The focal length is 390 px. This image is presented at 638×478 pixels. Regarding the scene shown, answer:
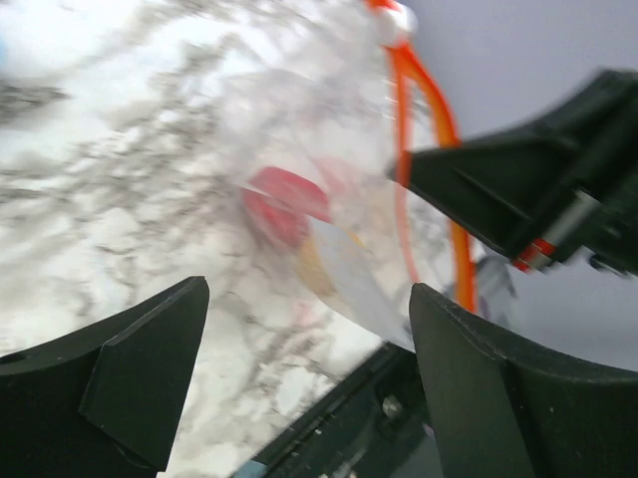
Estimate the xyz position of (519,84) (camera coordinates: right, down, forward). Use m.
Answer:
(0.314, -0.253, 0.613)

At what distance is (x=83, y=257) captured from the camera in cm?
32.1

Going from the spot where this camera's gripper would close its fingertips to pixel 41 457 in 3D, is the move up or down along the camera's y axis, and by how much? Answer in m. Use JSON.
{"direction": "down", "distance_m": 0.018}

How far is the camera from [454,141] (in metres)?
0.218

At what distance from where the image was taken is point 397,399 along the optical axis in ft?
1.688

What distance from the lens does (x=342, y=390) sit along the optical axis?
47.2 cm

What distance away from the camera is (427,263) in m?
0.611

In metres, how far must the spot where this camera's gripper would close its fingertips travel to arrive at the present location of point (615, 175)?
0.157

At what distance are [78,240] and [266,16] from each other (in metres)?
0.349

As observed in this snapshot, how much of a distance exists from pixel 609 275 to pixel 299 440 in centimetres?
55.9

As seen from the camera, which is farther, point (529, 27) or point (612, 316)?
point (612, 316)

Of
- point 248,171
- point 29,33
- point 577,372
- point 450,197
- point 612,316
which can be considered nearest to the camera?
point 577,372

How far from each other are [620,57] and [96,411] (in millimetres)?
694

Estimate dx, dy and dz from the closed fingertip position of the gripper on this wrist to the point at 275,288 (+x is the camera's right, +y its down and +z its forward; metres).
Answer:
(-0.045, 0.031, 0.284)

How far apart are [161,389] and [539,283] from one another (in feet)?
2.479

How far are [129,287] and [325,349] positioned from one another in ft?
0.757

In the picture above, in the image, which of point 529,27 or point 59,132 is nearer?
point 59,132

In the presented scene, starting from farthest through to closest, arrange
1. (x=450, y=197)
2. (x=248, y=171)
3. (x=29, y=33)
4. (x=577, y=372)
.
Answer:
(x=248, y=171), (x=29, y=33), (x=450, y=197), (x=577, y=372)

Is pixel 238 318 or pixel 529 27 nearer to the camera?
pixel 238 318

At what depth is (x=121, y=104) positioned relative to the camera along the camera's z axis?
35.7 cm

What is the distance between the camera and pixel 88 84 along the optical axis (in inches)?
13.48

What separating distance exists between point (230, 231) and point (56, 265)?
157 mm

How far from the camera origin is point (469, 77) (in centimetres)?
66.1

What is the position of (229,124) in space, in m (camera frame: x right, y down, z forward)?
(-0.101, -0.130, 0.426)

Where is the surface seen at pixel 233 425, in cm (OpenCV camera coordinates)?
(-8.6, 17.9, 38.1)

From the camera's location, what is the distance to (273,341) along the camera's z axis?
16.64 inches

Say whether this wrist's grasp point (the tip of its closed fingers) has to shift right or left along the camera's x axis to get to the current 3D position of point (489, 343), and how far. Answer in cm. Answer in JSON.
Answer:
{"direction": "right", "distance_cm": 4.4}
